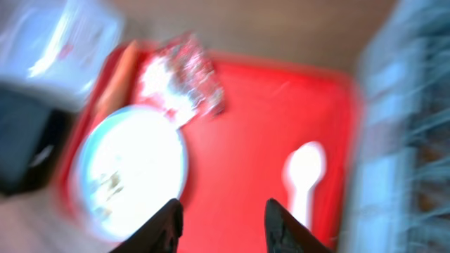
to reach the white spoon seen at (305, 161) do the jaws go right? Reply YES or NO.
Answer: YES.
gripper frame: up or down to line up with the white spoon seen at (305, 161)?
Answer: Down.
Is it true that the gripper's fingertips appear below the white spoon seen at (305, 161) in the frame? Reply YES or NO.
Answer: YES.
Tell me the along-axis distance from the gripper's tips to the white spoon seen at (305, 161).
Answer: 176 mm.
